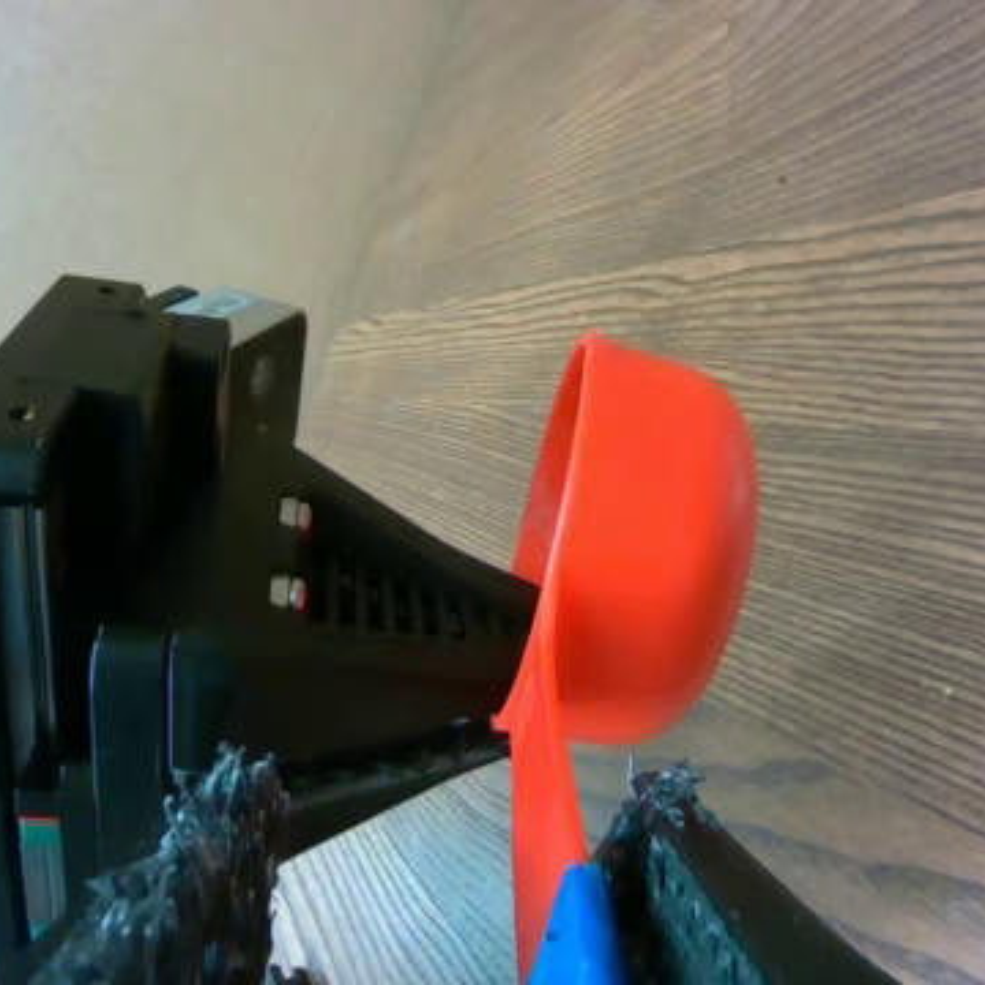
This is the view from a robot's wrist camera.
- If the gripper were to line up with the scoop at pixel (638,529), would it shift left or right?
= right
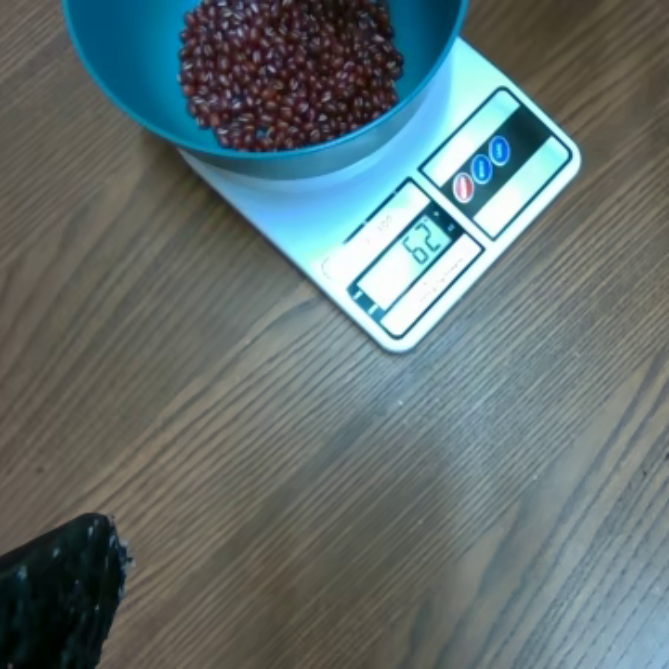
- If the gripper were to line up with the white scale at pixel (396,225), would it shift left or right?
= left
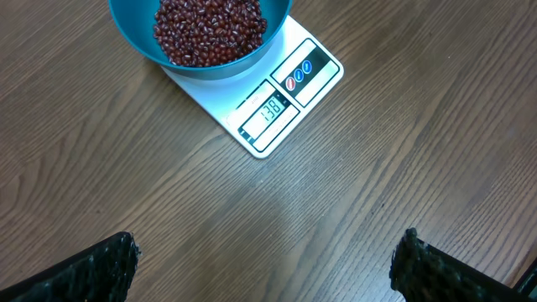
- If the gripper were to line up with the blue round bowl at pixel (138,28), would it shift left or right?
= left
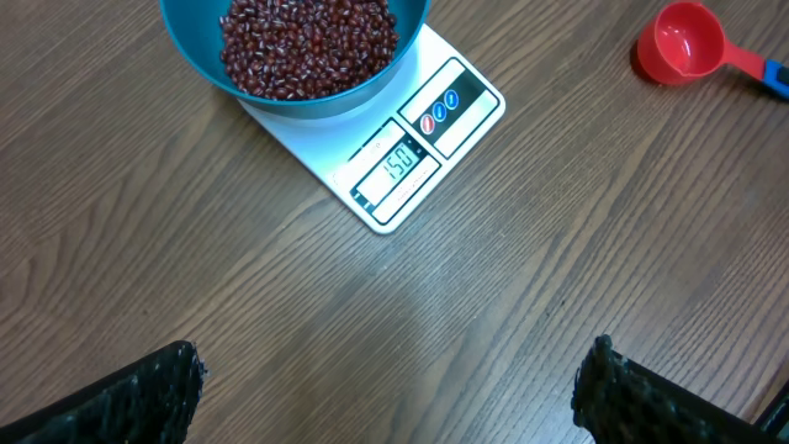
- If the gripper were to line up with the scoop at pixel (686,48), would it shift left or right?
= right
